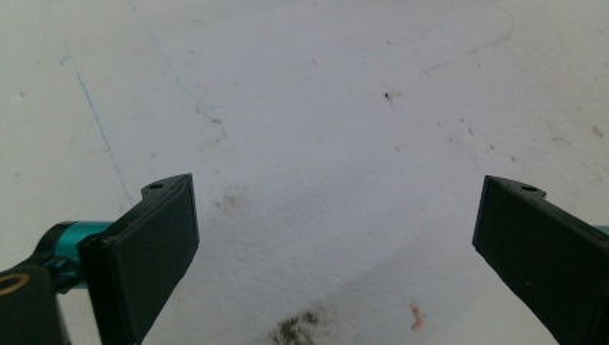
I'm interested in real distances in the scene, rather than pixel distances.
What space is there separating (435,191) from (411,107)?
6.3cm

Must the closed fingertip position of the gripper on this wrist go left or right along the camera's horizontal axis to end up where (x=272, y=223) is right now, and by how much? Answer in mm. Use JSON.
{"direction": "left", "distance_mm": 26}

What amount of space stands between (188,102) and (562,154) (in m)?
0.24

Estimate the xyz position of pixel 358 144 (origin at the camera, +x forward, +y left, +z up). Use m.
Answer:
(0.189, -0.033, 0.017)

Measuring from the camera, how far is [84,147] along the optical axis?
6.92 inches

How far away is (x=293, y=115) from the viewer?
19.7cm

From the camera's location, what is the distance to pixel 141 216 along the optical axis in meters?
0.07

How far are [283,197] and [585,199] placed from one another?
0.18 meters

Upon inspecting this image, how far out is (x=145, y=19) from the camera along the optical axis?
234 millimetres

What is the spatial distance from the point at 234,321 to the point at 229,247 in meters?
0.03

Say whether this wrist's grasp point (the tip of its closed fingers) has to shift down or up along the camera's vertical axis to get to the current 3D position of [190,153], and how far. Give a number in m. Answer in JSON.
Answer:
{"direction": "up", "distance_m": 0.019}

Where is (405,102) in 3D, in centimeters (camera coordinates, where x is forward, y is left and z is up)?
(21.0, -6.8, 4.7)

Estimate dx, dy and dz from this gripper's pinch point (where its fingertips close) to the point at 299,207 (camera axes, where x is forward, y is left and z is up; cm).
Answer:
(5.3, 1.2, -1.1)

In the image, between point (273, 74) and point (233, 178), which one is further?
point (273, 74)

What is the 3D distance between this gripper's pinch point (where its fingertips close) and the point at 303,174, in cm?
6.4

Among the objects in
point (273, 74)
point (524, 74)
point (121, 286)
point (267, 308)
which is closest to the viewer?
point (121, 286)

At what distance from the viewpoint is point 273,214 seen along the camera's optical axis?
16.3 centimetres

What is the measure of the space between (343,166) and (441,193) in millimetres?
57

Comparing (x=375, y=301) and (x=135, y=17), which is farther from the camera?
(x=135, y=17)

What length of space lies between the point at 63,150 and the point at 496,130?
26.4cm

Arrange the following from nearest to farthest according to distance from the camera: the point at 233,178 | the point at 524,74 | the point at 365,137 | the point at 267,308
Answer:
1. the point at 267,308
2. the point at 233,178
3. the point at 365,137
4. the point at 524,74

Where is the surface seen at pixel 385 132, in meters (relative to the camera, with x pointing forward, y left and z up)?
(0.196, -0.051, 0.025)

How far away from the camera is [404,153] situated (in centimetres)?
18.9

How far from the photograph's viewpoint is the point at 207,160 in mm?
177

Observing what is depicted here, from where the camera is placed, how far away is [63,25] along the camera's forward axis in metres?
0.22

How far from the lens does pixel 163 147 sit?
0.18 meters

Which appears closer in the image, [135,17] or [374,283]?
[374,283]
